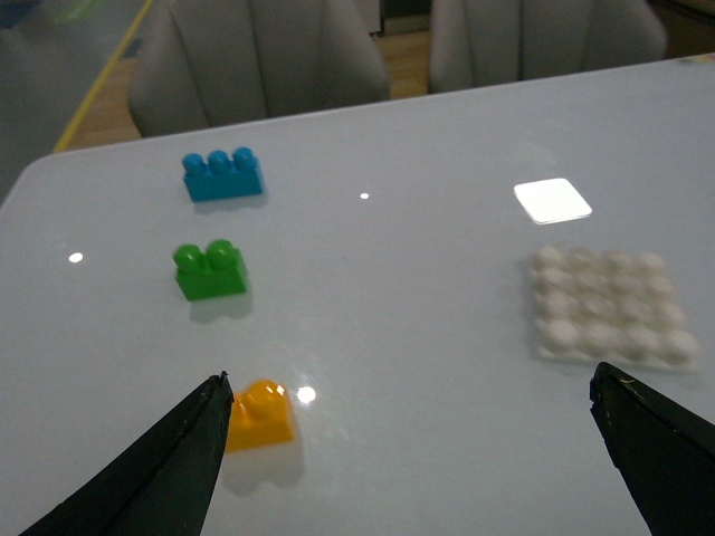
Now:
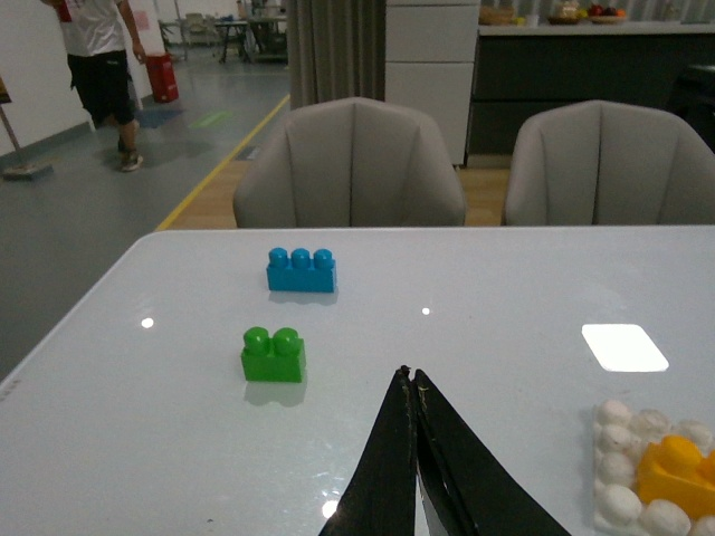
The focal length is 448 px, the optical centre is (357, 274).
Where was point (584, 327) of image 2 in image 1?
[516, 188]
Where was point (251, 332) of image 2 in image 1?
[181, 250]
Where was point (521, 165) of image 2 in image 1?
[440, 23]
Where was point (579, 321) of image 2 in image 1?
[511, 182]
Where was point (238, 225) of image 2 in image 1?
[142, 134]
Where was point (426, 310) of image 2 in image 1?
[364, 195]
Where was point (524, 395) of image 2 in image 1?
[467, 264]
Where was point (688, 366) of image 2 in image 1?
[613, 211]
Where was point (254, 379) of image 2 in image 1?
[195, 298]
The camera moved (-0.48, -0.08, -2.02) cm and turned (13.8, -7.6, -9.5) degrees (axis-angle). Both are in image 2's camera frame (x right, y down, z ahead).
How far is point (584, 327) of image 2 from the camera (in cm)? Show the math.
Same point in image 1: (516, 188)
Lens distortion: small
Without the rotation = (516, 188) rotated by (-13.8, 7.6, 9.5) degrees = (588, 329)
Shift in x = 588 - 584 = 4 px, too small to triangulate
Depth by eye ≈ 56.8 cm
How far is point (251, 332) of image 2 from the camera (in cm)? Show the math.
Same point in image 1: (181, 250)
Lens distortion: small
Without the rotation = (181, 250) rotated by (-13.8, 7.6, 9.5) degrees = (243, 334)
Shift in x = 243 - 251 = -8 px, too small to triangulate
Depth by eye ≈ 47.6 cm
